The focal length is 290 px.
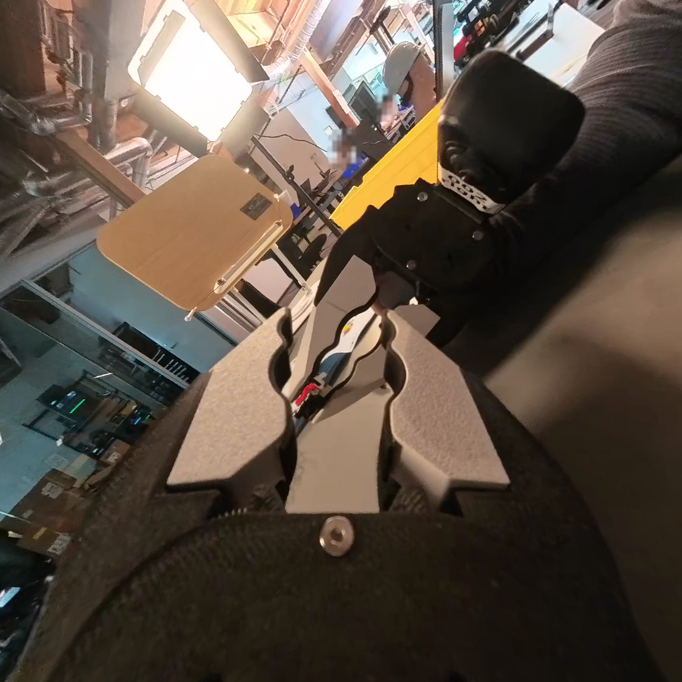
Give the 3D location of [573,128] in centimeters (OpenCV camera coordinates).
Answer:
(7.4, -6.7, 9.0)

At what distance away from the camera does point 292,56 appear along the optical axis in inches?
195.89

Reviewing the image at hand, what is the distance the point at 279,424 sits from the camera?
0.075 m

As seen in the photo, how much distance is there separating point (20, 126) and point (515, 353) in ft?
12.521

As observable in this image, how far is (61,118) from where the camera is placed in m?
2.259

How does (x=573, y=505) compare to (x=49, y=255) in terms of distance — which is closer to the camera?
(x=573, y=505)

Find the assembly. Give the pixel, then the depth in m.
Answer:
(308, 395), 0.157 m

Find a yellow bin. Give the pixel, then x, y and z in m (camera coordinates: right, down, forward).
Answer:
[398,177], at (0.102, -0.288, 0.504)

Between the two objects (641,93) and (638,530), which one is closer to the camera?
(638,530)

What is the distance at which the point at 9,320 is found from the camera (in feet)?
11.552

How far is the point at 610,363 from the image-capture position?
13.8cm

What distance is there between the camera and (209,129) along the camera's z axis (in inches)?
35.55

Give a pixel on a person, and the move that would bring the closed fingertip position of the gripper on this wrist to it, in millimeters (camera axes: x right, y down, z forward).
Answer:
(406, 74), offset (338, -1371, 1334)

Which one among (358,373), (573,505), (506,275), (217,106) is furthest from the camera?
(217,106)

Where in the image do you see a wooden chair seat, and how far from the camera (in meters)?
[191,232], 0.568 meters

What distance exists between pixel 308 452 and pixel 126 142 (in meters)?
4.076

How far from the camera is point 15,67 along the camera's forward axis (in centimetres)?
205.3

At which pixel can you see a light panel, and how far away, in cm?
[195, 74], 76.5 cm

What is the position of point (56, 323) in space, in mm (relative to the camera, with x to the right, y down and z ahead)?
(-3836, -237, 3856)

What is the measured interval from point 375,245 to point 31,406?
6.133 m

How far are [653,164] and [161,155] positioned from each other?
5547 millimetres

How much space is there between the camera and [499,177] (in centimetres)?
11.0
